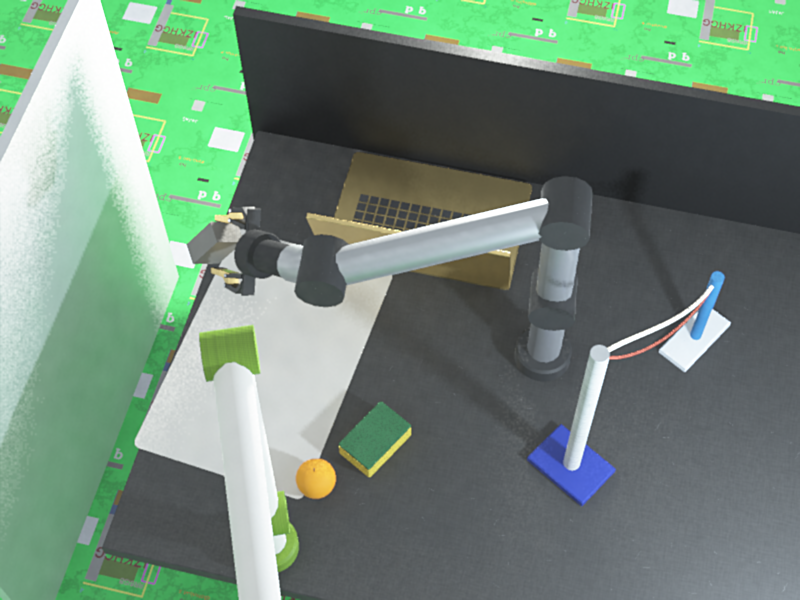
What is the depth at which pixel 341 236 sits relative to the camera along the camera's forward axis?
2.19 meters

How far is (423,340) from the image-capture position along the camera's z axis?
2245mm

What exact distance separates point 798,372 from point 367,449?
73.5cm

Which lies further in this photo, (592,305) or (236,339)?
(592,305)

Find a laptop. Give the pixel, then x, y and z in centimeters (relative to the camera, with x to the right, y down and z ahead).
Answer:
[421, 205], at (3.9, -16.9, 237.1)

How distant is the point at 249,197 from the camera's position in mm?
2398

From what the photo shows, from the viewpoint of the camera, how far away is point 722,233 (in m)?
2.35

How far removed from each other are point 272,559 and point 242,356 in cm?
25.2

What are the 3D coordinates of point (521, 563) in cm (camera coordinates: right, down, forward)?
(18.8, 40.7, 204.3)

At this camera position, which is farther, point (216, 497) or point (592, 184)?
point (592, 184)

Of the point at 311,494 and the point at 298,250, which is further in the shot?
the point at 311,494

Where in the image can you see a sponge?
[375,439]

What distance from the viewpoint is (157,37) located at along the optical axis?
3454 mm

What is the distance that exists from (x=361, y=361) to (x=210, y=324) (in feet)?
0.88

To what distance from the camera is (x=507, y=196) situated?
2380 millimetres

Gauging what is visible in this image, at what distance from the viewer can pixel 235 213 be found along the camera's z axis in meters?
2.00

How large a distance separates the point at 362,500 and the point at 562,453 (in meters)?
0.33

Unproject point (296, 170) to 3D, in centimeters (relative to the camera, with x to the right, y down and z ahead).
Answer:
(-19.0, -23.8, 242.8)

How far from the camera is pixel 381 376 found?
7.251 ft
